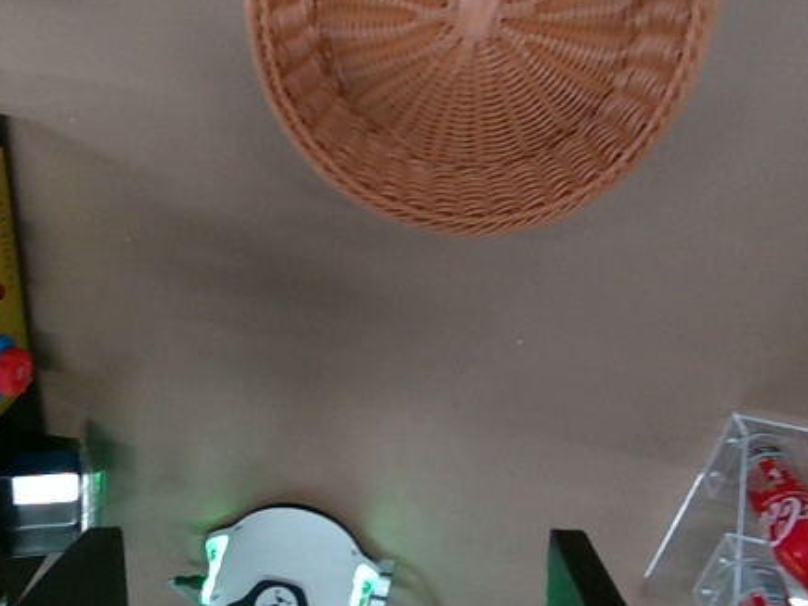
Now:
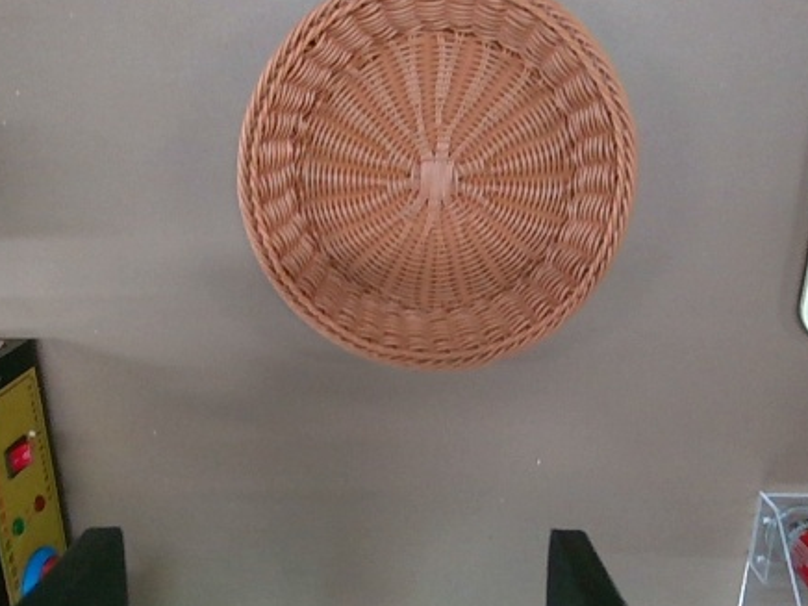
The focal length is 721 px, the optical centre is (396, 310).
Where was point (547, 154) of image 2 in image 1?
[608, 10]
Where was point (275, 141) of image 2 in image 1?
out of view
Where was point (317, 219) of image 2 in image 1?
[333, 37]
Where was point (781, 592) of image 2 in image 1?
[725, 506]
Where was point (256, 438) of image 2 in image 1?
[233, 264]
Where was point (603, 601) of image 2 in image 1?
on the gripper
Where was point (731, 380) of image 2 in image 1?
[738, 299]
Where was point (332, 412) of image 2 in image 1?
[316, 252]
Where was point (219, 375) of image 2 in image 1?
[201, 192]
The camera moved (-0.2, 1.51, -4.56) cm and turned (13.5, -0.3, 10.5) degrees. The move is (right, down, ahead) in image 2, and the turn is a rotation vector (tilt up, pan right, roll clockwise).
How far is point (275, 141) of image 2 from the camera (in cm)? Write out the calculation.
Same point in image 1: out of view, so can't triangulate
Depth by eye ≈ 54.4 cm
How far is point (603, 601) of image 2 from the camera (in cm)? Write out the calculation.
Same point in image 1: it moves with the camera, so can't triangulate
Depth by eye ≈ 11.7 cm
